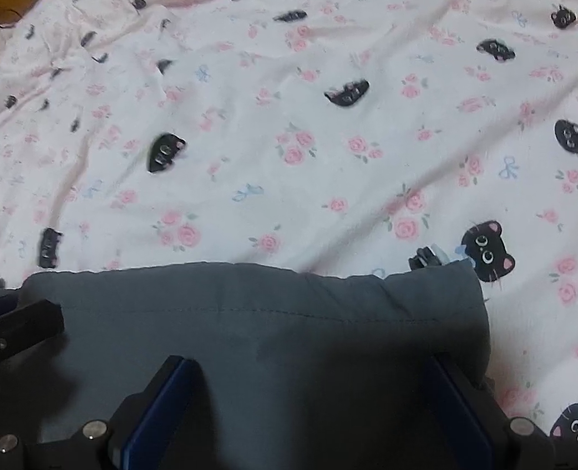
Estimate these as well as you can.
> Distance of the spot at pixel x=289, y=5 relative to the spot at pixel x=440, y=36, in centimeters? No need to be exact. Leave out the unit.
16
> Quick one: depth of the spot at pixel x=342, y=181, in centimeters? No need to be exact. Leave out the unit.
19
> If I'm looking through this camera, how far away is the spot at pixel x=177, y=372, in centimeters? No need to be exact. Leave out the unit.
10
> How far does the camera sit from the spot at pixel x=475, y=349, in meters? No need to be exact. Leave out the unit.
0.10
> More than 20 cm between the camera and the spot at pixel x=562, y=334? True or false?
false
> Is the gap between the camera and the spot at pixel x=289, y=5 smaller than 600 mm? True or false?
true
